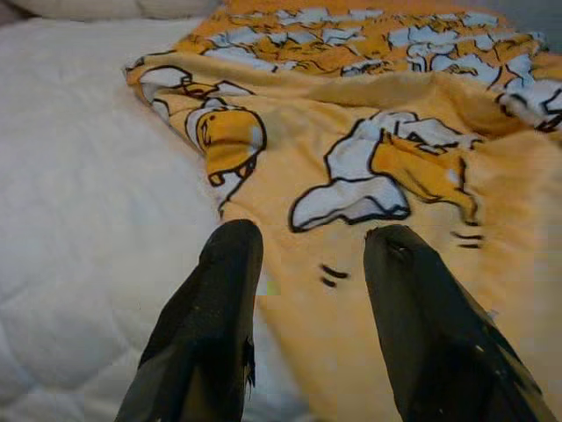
<question>Along the camera's depth axis, how much farther is pixel (253, 146) than pixel (29, 387)?</question>
<answer>10.7 centimeters</answer>
<question>Tell me how far into the scene pixel (222, 180) sits, measured from the camera.</question>
<answer>41.5 centimeters</answer>
<question>Relative to the camera, is pixel (500, 272) nearer than pixel (133, 247)? True or false?</question>
<answer>True</answer>
<question>For this image, determine the depth of pixel (319, 338).</question>
<answer>28.2 centimeters</answer>
<question>Estimate depth: pixel (226, 268).</question>
<answer>7.4 centimeters</answer>
<question>I want to know how far pixel (500, 272) is from pixel (253, 146).</question>
<answer>29.7 centimeters</answer>
